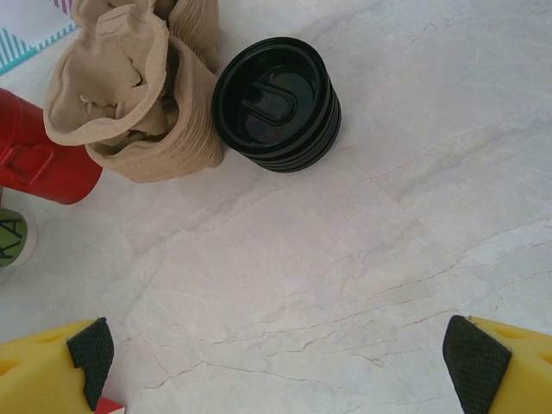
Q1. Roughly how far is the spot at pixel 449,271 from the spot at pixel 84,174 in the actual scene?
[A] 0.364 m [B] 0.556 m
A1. A

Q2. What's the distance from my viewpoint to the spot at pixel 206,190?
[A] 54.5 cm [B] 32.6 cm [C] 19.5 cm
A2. B

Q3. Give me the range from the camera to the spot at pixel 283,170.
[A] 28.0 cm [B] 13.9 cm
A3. A

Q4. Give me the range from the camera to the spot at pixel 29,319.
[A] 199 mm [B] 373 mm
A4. B

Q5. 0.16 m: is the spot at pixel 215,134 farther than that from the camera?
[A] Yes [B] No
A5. A

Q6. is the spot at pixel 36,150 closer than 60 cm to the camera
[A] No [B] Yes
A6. B

